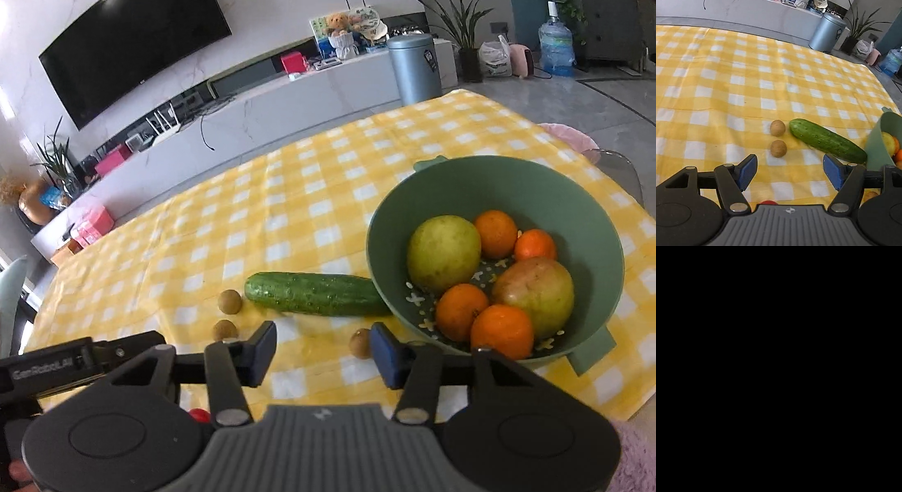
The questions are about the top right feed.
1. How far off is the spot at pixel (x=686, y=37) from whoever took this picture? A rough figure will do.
38 centimeters
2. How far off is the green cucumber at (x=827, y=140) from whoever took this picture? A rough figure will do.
28 centimeters
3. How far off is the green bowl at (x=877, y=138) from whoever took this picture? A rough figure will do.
27 centimeters
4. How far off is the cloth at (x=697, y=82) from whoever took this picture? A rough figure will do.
29 centimeters
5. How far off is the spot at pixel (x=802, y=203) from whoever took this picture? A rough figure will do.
23 centimeters
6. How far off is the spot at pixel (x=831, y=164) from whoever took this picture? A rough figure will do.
12 centimeters
